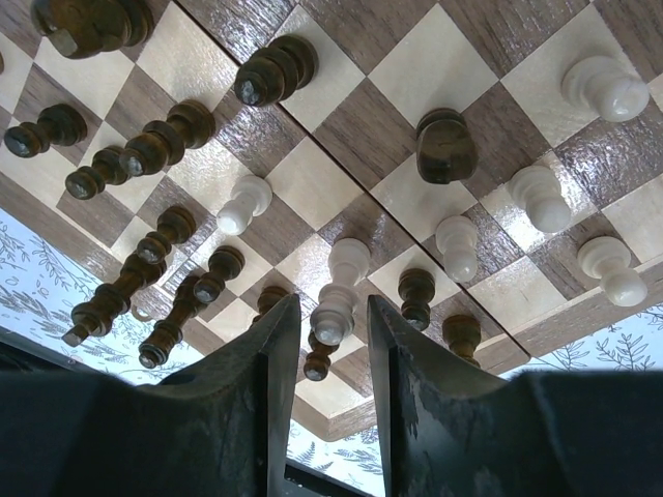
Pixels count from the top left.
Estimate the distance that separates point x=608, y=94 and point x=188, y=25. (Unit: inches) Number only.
5.1
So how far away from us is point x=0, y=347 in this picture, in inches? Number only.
12.5
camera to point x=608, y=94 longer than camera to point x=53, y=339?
nope
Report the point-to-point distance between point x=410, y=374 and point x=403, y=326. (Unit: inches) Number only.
1.3
